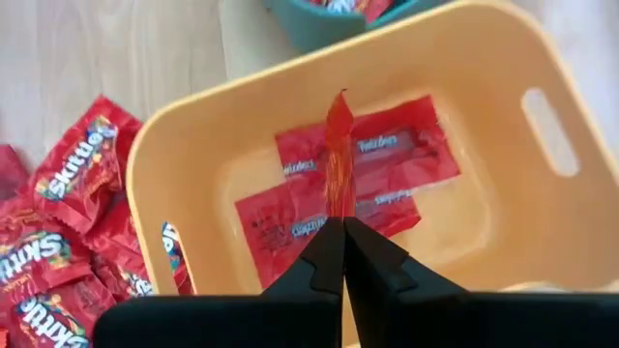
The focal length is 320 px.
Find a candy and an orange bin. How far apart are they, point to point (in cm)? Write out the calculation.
Candy: at (78, 177), depth ≈ 20.8 cm
Orange bin: at (518, 225), depth ≈ 19.6 cm
Gap across the image ≈ 28.7 cm
Depth gap = 20.8 - 19.6 = 1.2 cm
Total distance = √(gap across the image² + depth gap²) = √(28.7² + 1.2²) = 28.7 cm
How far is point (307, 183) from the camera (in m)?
0.208
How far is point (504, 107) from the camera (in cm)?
18.2
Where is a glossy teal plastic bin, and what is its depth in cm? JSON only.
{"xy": [316, 28], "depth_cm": 16.4}
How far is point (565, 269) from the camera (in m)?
0.153
